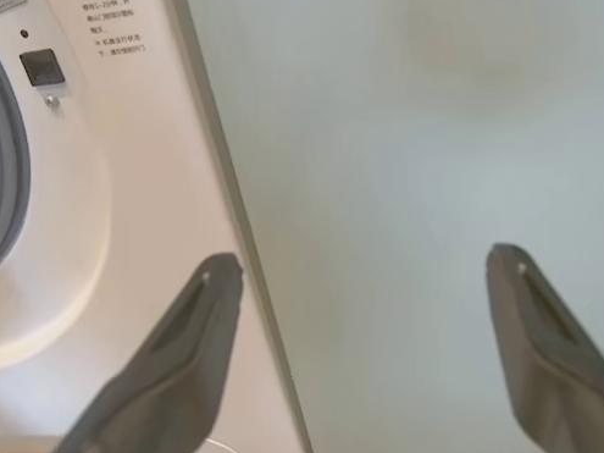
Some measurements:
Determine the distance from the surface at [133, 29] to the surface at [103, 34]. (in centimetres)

1.9 cm.

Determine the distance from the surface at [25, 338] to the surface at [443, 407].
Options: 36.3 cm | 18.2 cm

36.3 cm

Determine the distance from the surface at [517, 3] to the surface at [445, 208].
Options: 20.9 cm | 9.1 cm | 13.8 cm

13.8 cm

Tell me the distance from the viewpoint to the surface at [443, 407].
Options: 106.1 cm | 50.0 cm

50.0 cm

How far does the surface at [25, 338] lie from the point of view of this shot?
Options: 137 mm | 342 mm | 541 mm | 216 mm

541 mm

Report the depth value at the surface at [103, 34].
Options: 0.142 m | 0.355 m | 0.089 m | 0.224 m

0.355 m

